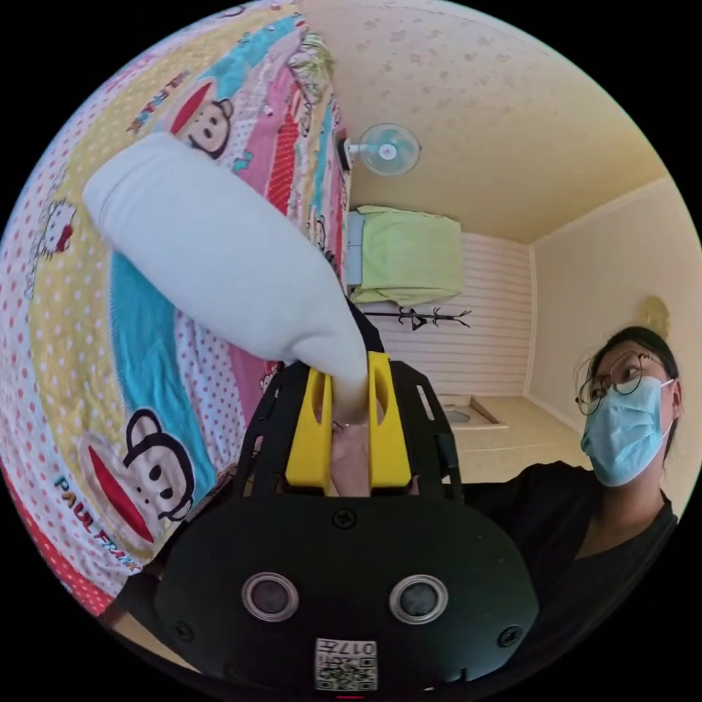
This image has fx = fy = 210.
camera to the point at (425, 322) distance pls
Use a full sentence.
The camera depth at the point at (425, 322) is 212.7 cm.

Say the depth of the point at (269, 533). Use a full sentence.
In camera coordinates, the point at (269, 533) has a depth of 4.1 cm.

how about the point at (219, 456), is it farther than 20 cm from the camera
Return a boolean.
True

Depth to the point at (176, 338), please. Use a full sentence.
Measured from the camera, the point at (176, 338) is 20.1 cm away.

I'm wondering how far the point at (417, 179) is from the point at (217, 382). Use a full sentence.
distance from the point at (217, 382) to the point at (417, 179) is roughly 190.4 cm

